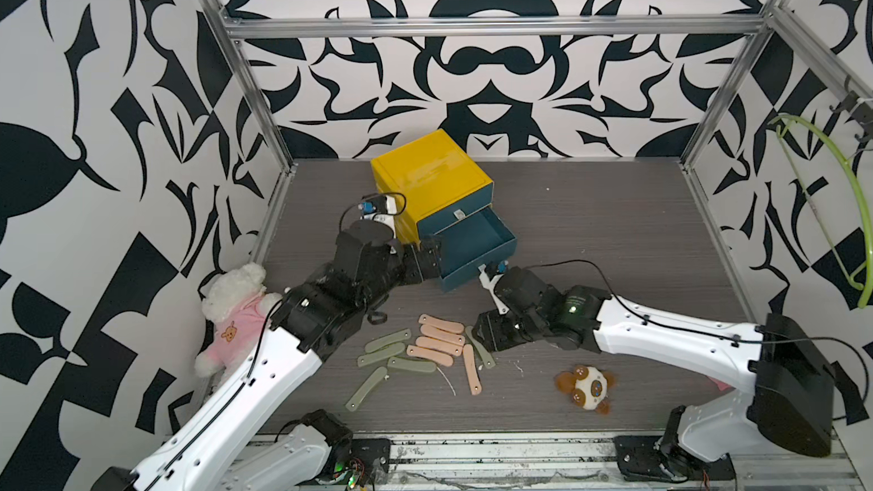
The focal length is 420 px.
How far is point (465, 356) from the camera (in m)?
0.87
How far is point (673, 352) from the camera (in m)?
0.49
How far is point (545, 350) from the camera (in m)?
0.90
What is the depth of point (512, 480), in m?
0.74
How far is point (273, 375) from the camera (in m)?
0.45
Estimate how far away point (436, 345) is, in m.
0.89
